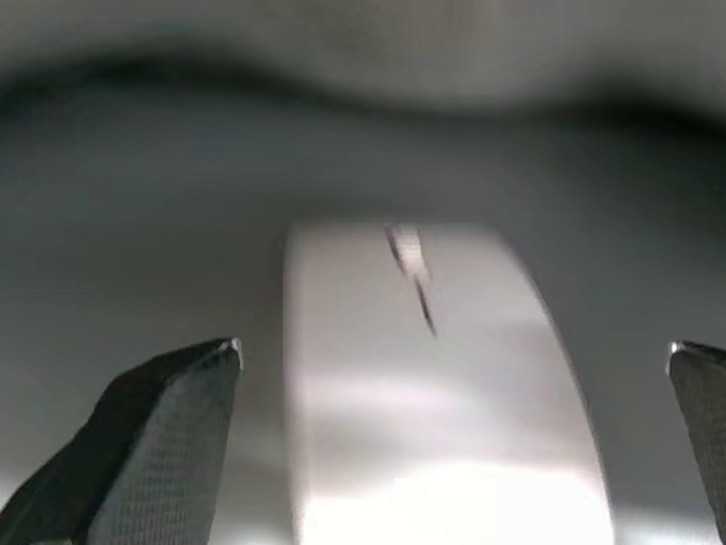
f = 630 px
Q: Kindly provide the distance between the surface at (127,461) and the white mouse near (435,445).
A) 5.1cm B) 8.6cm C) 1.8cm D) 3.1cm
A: A
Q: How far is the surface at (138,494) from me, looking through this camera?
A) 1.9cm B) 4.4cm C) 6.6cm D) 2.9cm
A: C
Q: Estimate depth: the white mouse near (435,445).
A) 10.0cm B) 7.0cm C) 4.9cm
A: A
